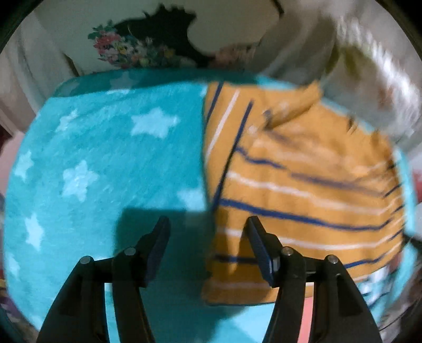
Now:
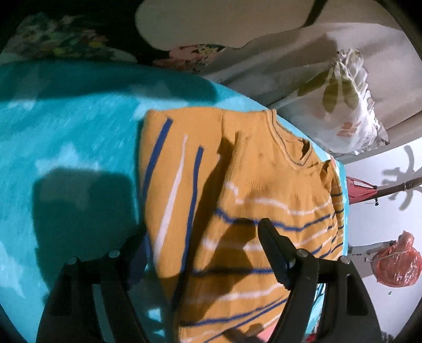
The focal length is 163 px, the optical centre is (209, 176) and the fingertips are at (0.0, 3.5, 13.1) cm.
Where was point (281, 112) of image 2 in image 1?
[325, 94]
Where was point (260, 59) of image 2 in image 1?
[287, 53]
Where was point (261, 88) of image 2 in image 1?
[300, 78]
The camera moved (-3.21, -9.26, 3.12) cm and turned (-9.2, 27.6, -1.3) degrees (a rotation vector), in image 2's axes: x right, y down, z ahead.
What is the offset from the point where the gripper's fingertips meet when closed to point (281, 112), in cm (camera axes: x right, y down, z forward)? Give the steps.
Match in image 1: (325, 94)
Lens distortion: too large to triangulate
Depth by eye ~ 28.6 cm
Right of the camera ~ 14.7 cm
Down from the camera ~ -12.9 cm
From the fingertips = (right, down, depth) - fingertips = (14.7, -12.9, 28.6) - (0.0, 3.5, 13.1) = (14.7, -16.4, 15.5) cm
Between the fingers? no
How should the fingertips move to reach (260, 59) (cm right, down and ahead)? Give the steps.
Match in image 1: (287, 53)
Lens distortion: too large to triangulate
Depth by eye ~ 20.0 cm
Right of the camera ~ 8.2 cm
Down from the camera ~ -18.6 cm
From the fingertips = (right, down, depth) - fingertips = (8.2, -18.6, 20.0) - (0.0, 3.5, 13.1) = (8.2, -22.1, 6.9) cm
Between the fingers? no
